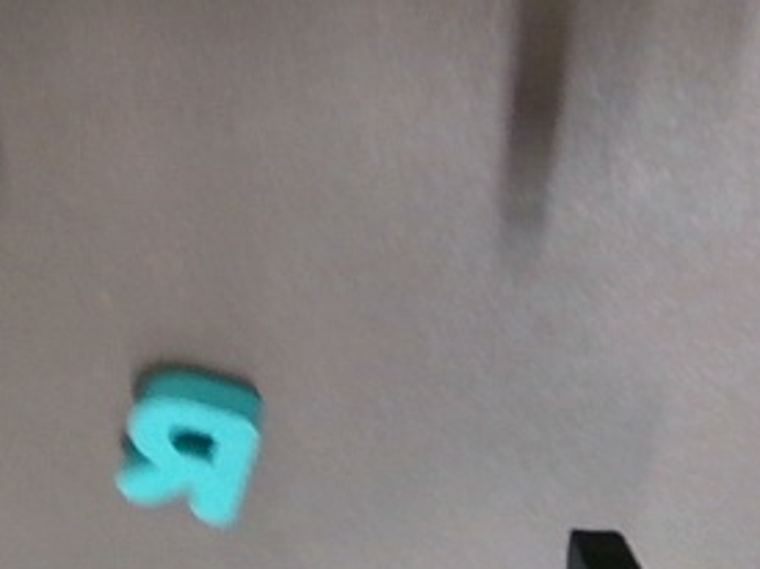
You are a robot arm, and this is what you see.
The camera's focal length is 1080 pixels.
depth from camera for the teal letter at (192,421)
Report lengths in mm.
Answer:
213 mm
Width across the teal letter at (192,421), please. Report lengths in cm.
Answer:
2.6 cm
